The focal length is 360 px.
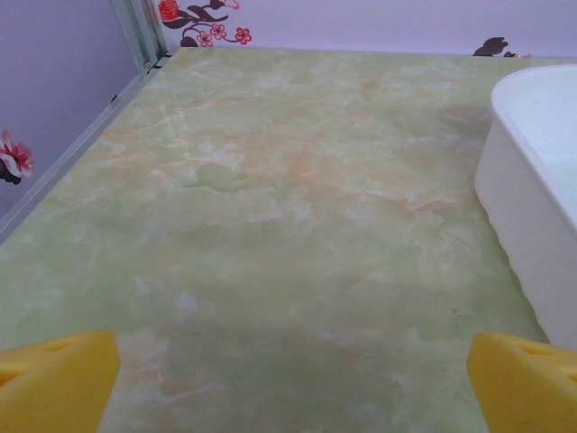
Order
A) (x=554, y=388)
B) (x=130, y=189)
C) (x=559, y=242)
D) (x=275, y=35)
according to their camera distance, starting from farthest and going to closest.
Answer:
(x=275, y=35), (x=130, y=189), (x=559, y=242), (x=554, y=388)

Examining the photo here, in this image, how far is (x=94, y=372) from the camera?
0.084m

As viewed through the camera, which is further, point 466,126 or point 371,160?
point 466,126

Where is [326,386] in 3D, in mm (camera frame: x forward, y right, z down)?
(155, 17, 75)

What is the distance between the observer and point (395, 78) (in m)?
0.333

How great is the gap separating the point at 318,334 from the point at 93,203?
17.6 centimetres

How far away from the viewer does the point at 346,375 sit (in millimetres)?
157

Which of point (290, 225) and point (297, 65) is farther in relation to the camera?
point (297, 65)

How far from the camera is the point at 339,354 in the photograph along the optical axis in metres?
0.164

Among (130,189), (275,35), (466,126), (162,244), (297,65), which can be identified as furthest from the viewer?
(275,35)

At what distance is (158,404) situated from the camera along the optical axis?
153 mm

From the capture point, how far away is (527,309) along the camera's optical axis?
0.174 m

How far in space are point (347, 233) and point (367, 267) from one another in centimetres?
2.6

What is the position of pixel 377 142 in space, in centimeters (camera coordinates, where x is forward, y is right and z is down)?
(27.0, 6.8, -5.6)

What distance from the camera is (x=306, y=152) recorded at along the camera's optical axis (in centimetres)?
26.5

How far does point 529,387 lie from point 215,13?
460mm

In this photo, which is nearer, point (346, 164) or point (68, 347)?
point (68, 347)

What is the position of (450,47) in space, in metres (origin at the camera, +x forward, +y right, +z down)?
(0.394, 0.181, -0.189)

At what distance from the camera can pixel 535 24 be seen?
36.4cm

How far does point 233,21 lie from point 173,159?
242 mm

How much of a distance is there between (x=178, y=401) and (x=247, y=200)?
0.124m

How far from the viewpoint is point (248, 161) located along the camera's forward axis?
0.262 meters

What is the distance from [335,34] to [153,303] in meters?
0.361
